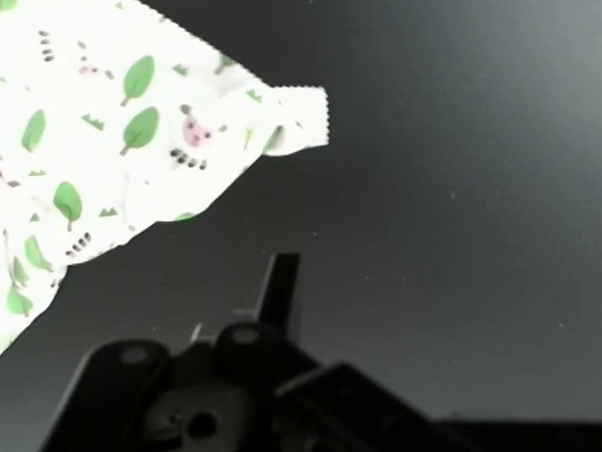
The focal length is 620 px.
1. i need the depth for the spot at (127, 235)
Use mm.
approx. 294 mm
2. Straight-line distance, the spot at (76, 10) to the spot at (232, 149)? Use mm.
approx. 86 mm
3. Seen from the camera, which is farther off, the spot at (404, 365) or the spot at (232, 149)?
the spot at (404, 365)
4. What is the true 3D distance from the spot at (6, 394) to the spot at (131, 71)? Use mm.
approx. 197 mm
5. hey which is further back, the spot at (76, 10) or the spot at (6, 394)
the spot at (6, 394)
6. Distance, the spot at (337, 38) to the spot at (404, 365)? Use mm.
approx. 177 mm
